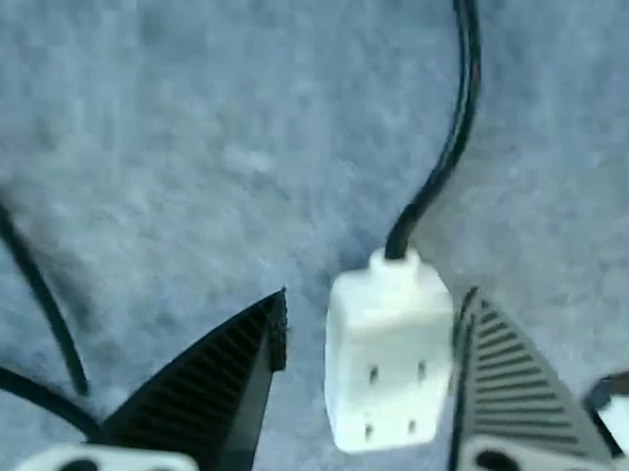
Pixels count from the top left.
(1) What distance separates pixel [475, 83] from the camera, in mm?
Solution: About 104 mm
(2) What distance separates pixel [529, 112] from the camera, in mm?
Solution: About 112 mm
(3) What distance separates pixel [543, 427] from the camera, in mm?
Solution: About 84 mm
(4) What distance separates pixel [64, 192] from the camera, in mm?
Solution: About 109 mm
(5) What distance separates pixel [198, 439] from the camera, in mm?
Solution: About 86 mm
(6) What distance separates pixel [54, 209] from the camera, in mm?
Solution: About 111 mm
